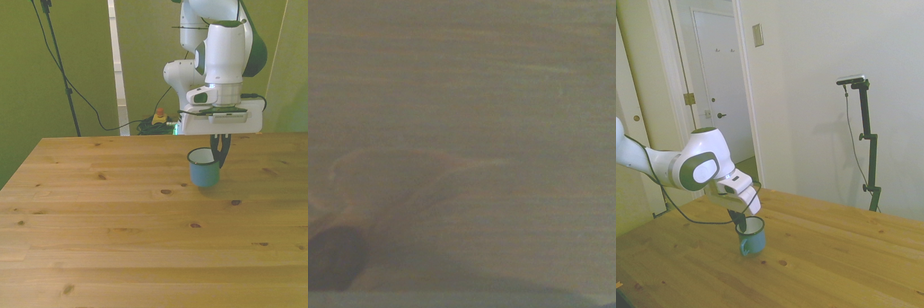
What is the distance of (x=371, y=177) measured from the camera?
22.6cm

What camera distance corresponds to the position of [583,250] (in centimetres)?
22.7

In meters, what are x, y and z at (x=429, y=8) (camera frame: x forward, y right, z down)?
(0.245, -0.012, -0.052)

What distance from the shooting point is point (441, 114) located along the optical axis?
234 mm

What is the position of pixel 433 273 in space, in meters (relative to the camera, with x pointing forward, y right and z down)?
(0.220, -0.009, 0.039)

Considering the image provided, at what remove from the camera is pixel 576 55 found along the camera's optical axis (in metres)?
0.245

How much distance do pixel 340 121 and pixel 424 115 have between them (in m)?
0.029

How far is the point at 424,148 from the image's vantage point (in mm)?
231

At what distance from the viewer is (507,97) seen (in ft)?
0.782

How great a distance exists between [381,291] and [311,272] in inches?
0.92

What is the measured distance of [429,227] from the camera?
0.224 meters

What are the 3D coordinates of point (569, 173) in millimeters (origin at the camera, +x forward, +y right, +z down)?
(233, 36, 6)

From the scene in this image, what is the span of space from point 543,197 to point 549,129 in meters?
0.024

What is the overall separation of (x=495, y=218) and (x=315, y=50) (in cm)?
8.6

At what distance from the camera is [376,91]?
0.234m

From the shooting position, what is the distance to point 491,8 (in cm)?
24.7

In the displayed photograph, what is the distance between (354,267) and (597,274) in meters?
0.078
